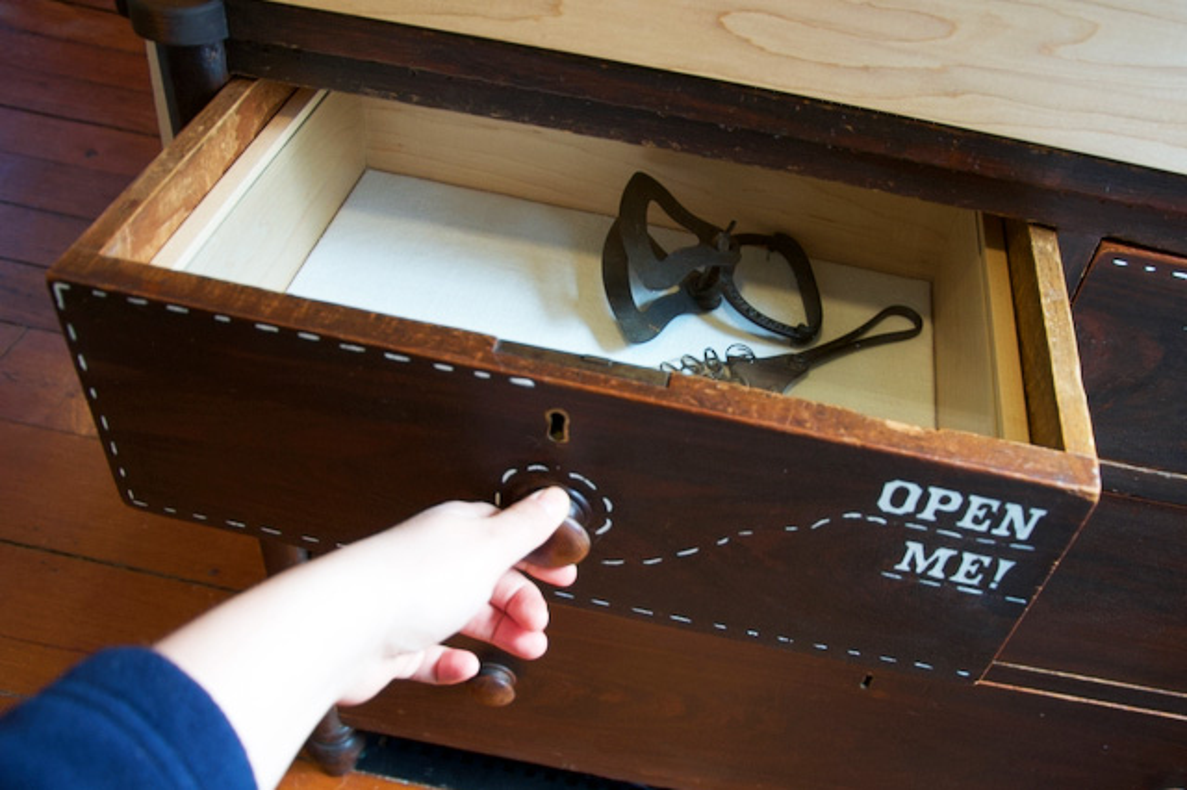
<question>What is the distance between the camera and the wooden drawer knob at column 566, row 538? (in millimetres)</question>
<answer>807 mm</answer>
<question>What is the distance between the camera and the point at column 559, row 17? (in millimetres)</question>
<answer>862 mm</answer>
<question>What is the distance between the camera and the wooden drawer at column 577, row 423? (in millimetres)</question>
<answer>772 mm</answer>
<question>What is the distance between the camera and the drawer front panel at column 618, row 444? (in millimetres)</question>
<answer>778 mm</answer>
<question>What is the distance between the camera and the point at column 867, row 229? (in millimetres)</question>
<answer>1086 mm</answer>
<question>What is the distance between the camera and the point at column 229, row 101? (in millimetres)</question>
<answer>914 mm</answer>
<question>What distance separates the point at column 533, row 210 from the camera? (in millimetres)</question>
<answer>1126 mm</answer>
